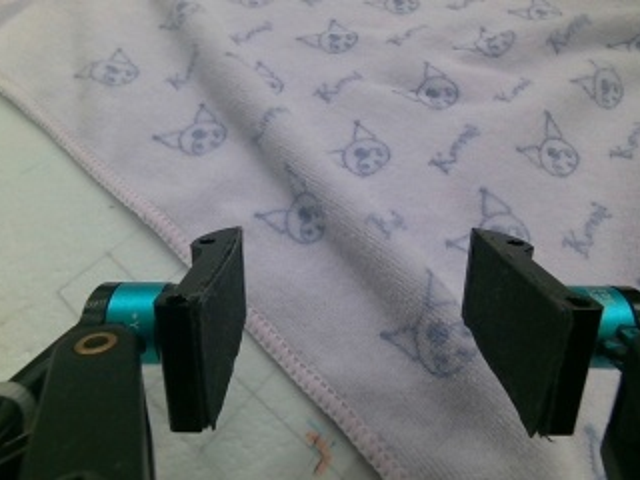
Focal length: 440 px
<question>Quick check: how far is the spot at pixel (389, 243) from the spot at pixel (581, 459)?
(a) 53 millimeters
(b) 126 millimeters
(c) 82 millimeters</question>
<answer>(c) 82 millimeters</answer>
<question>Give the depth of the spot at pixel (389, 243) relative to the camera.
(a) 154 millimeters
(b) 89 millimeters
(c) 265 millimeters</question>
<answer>(a) 154 millimeters</answer>
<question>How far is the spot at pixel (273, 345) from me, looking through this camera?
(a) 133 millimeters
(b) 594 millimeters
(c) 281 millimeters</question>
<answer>(a) 133 millimeters</answer>
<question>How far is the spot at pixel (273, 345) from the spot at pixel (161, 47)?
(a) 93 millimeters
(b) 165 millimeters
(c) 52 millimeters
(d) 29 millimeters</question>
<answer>(b) 165 millimeters</answer>
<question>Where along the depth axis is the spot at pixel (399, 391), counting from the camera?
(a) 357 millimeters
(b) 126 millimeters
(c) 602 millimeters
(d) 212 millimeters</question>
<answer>(b) 126 millimeters</answer>
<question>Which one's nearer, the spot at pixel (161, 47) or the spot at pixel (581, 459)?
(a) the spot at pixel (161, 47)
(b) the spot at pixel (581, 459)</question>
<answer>(b) the spot at pixel (581, 459)</answer>
